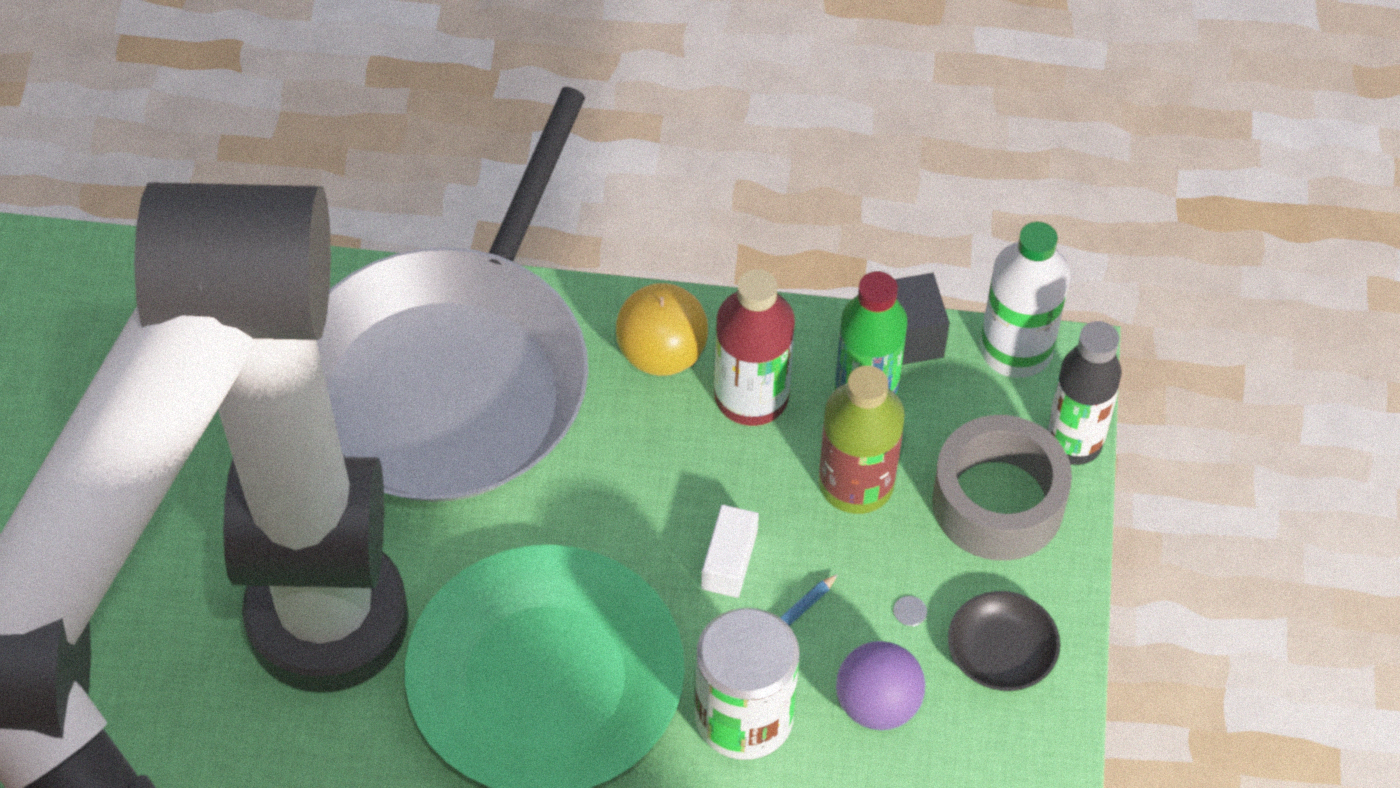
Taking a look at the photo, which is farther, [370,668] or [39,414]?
[39,414]

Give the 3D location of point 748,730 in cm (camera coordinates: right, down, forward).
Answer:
(3.5, 24.6, 196.3)

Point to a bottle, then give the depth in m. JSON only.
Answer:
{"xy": [754, 351], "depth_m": 2.078}

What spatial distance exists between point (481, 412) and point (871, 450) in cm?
33.2

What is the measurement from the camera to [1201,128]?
3322mm

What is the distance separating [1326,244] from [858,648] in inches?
56.31

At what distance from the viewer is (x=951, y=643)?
2044 mm

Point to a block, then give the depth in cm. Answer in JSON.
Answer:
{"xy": [729, 551], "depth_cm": 207.0}

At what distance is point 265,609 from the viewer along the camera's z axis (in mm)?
2034

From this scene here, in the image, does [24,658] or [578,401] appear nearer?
[24,658]

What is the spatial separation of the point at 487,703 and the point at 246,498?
27.3cm

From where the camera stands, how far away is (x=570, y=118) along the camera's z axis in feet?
7.390

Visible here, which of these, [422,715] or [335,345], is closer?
[422,715]

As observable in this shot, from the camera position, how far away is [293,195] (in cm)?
159.6

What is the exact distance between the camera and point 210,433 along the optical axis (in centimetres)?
215.9

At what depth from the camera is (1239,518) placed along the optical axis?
302.1cm

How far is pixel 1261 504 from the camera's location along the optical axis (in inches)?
119.34

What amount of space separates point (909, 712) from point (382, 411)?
0.501 metres

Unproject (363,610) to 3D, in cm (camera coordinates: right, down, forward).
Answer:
(-25.3, 16.3, 202.1)
